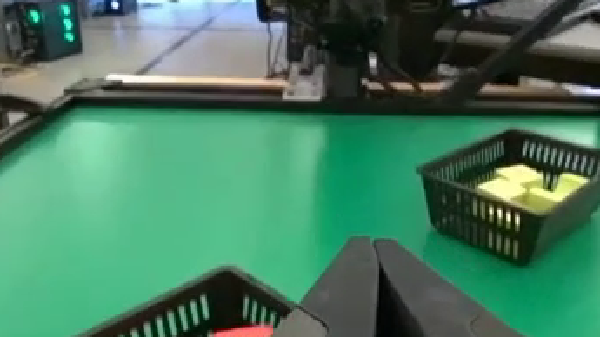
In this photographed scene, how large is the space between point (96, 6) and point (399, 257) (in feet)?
19.855

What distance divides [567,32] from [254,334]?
868 millimetres

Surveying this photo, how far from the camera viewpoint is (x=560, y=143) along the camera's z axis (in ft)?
1.636

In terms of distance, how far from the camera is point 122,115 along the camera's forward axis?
73.2cm

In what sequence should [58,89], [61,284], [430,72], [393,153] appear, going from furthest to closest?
[58,89]
[430,72]
[393,153]
[61,284]

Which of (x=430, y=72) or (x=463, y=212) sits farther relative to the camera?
(x=430, y=72)

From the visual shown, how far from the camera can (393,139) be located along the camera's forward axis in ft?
2.151

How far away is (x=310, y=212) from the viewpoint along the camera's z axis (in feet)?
1.613

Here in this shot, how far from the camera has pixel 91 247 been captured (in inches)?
17.26

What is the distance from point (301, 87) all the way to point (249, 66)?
3.572m

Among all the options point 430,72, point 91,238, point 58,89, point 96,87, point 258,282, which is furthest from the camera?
point 58,89

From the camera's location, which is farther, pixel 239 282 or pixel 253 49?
pixel 253 49

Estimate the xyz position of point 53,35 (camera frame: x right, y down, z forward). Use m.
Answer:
(-1.992, -1.075, 4.621)

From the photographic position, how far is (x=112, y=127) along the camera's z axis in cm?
69.0

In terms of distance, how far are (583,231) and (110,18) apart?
594.2cm

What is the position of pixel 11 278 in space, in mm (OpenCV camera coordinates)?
(-203, 78, 402)

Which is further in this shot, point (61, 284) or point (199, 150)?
point (199, 150)

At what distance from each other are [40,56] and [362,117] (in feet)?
14.870

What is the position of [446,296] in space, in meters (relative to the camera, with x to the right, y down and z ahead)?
(0.021, 0.018, 0.078)

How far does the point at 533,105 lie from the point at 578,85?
0.176m

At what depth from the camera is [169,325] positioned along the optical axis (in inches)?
11.51

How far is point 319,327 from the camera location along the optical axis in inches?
2.75

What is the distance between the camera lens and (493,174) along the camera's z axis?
516 millimetres
